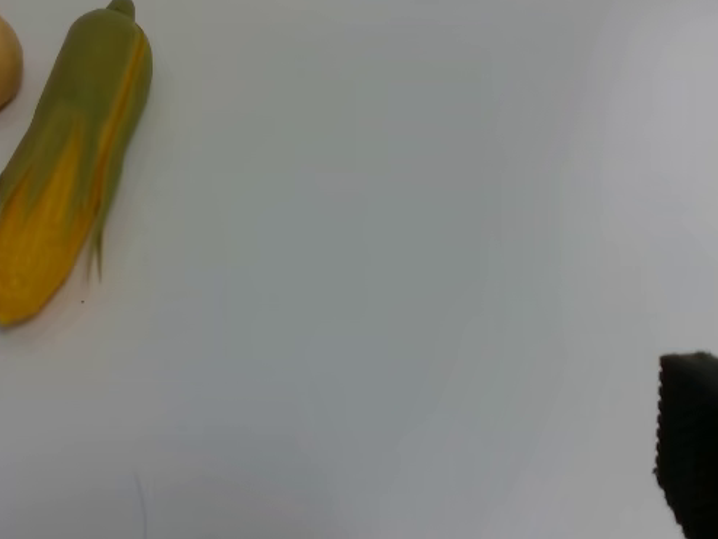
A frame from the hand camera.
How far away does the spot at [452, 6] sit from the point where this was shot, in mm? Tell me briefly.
That's 485 mm.

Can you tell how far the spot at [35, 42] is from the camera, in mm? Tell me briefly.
The camera is 504 mm from the spot at [35, 42].

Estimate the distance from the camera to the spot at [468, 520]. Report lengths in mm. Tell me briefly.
Depth: 317 mm.

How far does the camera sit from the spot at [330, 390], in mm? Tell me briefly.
354 mm, roughly.

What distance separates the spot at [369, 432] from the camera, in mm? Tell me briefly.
It's 341 mm away.

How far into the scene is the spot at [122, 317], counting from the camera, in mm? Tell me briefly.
The depth is 386 mm.

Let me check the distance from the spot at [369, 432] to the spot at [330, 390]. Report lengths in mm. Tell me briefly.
25 mm

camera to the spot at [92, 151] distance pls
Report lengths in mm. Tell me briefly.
Somewhere near 394 mm.

